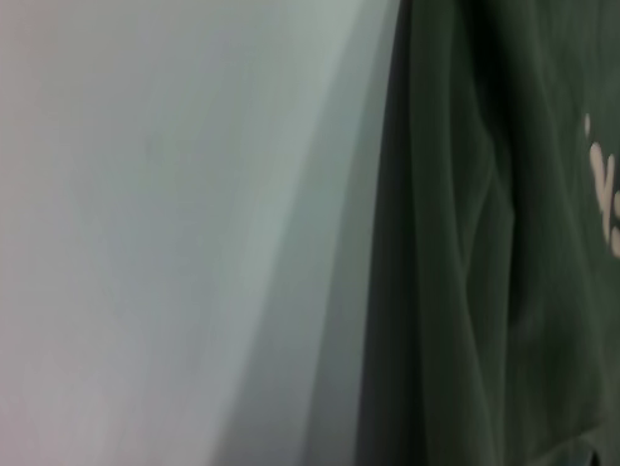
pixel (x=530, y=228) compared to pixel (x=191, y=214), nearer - Pixel (x=191, y=214)
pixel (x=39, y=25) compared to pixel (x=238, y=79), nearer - Pixel (x=39, y=25)
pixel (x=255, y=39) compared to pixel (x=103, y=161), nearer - Pixel (x=103, y=161)
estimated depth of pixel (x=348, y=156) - 21.7 centimetres
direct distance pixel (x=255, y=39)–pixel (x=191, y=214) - 4.8 centimetres
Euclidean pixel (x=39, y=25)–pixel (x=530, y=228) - 19.0 centimetres
